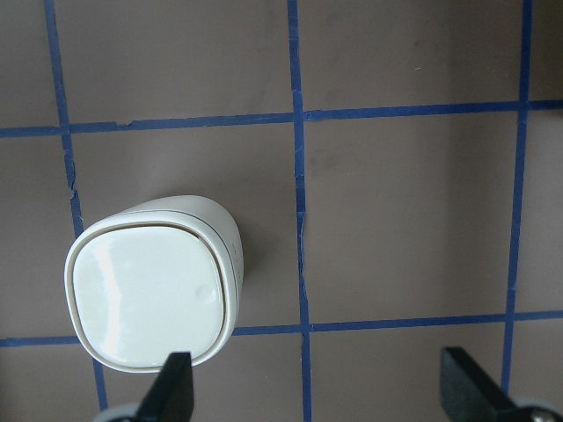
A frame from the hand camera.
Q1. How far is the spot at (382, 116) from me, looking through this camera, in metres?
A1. It's roughly 0.428 metres from the lens.

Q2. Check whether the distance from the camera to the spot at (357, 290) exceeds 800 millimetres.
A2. no

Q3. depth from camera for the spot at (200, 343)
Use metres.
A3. Close to 0.325 metres.

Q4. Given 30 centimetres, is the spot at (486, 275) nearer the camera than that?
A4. no

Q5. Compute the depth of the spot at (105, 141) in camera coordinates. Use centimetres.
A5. I'd say 42.7 centimetres.

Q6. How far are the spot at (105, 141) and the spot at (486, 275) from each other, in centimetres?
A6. Around 44.5 centimetres.

